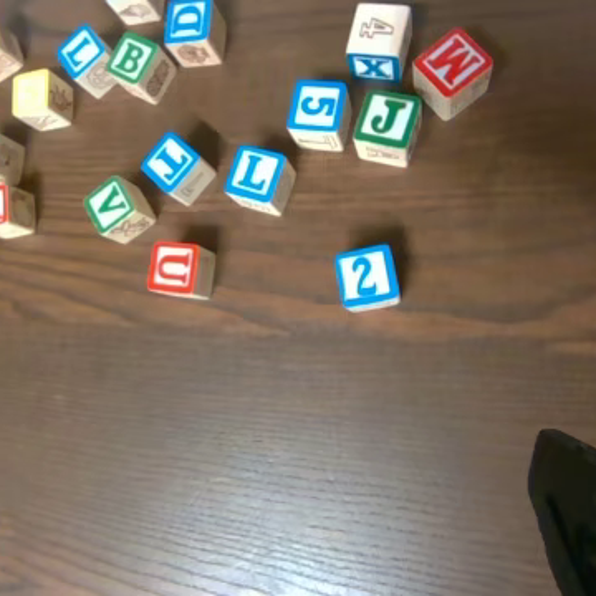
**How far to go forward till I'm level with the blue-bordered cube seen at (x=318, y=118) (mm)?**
approx. 245 mm

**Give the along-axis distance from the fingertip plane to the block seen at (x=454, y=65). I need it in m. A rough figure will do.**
approx. 0.24 m

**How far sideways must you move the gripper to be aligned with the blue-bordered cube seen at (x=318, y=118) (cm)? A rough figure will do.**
right: 4 cm

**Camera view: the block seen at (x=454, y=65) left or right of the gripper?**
right

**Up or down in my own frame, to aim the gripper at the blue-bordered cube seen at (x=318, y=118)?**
up

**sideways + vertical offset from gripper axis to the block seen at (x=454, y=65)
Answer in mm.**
right: 113 mm, then up: 65 mm

